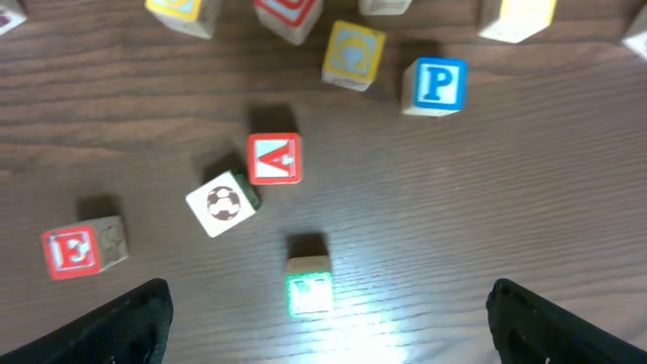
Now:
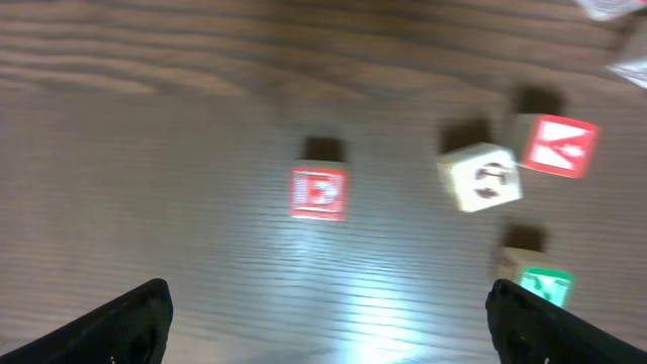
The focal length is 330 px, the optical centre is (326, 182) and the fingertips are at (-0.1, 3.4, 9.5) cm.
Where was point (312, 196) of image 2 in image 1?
[70, 255]
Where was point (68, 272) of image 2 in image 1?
out of view
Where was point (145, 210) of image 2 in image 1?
out of view
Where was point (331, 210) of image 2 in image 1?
[88, 265]
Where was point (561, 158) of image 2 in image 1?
[277, 168]
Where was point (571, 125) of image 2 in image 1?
[275, 139]
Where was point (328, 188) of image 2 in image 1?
[79, 246]
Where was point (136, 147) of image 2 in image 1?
out of view
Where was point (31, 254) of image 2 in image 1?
out of view
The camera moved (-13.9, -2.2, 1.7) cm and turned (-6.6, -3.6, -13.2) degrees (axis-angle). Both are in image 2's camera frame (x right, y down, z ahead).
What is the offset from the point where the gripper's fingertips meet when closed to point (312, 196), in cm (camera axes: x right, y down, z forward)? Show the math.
Match in image 1: (70, 255)
Lens distortion: small
With the camera's turn undone = (70, 255) rotated by (6.6, 3.6, 13.2) degrees = (99, 159)
Parallax in x = 99 - 312 = -213 px
Pixels from centre = 99 - 326 = -227 px
Depth = (focal length * move right - pixels from centre * move ahead) / parallax = (330 * (-13.9) - (-227) * 1.7) / (-213) = (-4587 - (-385.9)) / (-213) = -4201.1 / (-213) = 19.7 cm
Right of the camera = (x - centre x) * depth / focal length = (312 - 326) * 19.7 / 330 = -0.8 cm
Down from the camera = (y - centre y) * depth / focal length = (196 - 182) * 19.7 / 330 = 0.8 cm
Offset = (right, down, depth) - fingertips = (-0.8, 0.8, 19.7) - (-0.1, 3.4, 9.5) = (-0.7, -2.6, 10.2) cm
Between the fingers? no
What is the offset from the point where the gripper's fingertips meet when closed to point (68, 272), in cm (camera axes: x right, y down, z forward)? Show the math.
Match in image 1: out of view, so can't triangulate
Depth ≈ 24.4 cm
Right of the camera ≈ -19.4 cm
Down from the camera ≈ 6.8 cm
Offset = (right, down, depth) - fingertips = (-19.4, 6.8, 24.4) - (-0.1, 3.4, 9.5) = (-19.3, 3.4, 14.9) cm
Between the fingers? no
